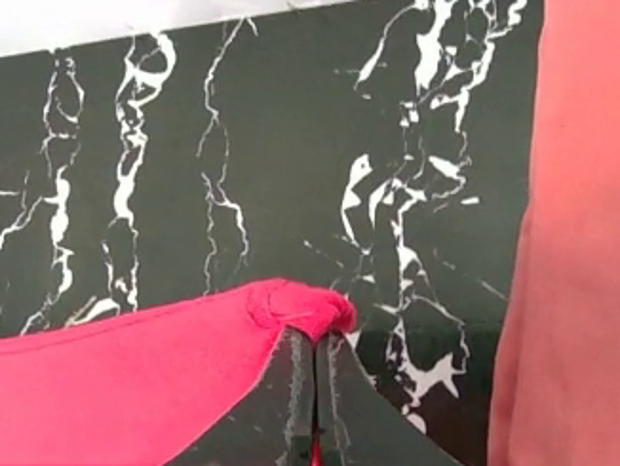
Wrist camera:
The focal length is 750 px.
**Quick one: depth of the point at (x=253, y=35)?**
32.3 cm.

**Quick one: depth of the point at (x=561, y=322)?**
20.7 cm.

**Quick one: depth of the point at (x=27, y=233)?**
33.6 cm.

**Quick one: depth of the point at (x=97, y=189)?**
32.9 cm.

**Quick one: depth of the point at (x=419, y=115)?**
28.5 cm.

